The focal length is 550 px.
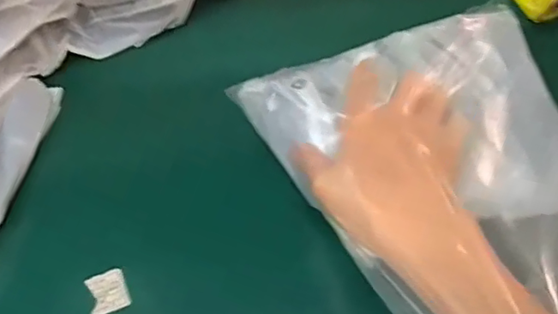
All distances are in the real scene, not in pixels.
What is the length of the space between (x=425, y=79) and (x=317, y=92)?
7.1 centimetres

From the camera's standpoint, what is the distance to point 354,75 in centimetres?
38.3

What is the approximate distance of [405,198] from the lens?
0.294 meters

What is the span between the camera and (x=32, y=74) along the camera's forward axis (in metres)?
0.472

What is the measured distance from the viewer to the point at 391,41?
1.361ft

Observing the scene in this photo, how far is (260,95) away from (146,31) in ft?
0.493

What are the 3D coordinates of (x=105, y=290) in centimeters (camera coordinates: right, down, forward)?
(-12.3, 9.7, 40.3)

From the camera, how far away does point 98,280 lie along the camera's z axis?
1.329 ft

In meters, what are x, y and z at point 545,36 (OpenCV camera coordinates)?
(0.247, -0.110, 0.494)

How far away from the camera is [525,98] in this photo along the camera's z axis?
374 mm

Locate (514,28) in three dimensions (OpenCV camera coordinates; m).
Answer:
(0.173, -0.093, 0.394)

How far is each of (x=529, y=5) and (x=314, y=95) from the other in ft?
0.827

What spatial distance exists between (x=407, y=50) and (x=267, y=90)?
0.109 m

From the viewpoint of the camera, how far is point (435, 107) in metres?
0.341

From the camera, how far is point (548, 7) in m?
0.475

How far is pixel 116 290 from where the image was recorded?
403mm
